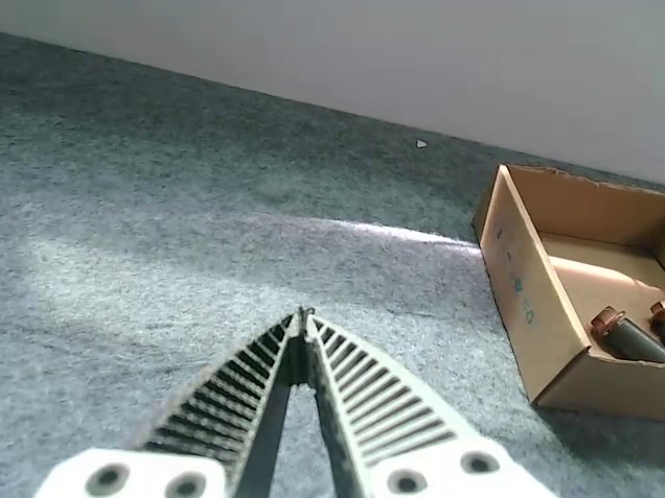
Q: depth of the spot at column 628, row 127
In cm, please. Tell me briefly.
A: Looking through the camera, the spot at column 628, row 127 is about 42.9 cm away.
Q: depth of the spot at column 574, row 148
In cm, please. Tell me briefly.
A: Looking through the camera, the spot at column 574, row 148 is about 44.8 cm away.
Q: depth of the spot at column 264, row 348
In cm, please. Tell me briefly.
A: Looking through the camera, the spot at column 264, row 348 is about 11.3 cm away.
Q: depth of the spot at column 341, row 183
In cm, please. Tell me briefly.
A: Looking through the camera, the spot at column 341, row 183 is about 35.7 cm away.
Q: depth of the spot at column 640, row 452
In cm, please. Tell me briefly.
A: Looking through the camera, the spot at column 640, row 452 is about 23.3 cm away.
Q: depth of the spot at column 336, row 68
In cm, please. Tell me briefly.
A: Looking through the camera, the spot at column 336, row 68 is about 42.2 cm away.
